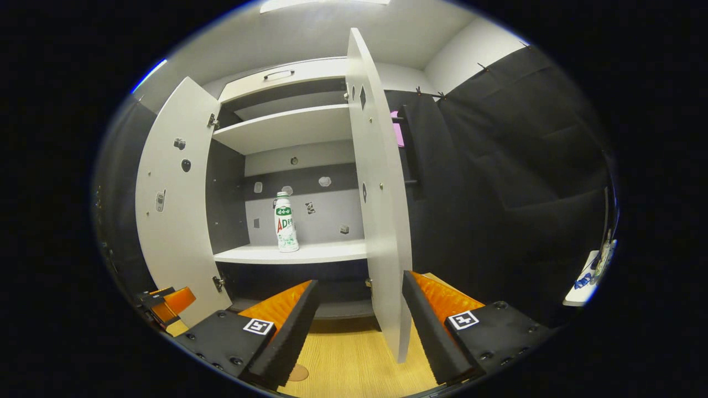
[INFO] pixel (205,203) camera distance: 399 millimeters
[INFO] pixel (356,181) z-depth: 716 millimeters
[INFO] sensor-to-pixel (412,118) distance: 945 millimeters
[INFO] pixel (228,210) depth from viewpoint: 541 millimeters
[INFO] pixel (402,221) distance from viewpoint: 186 millimeters
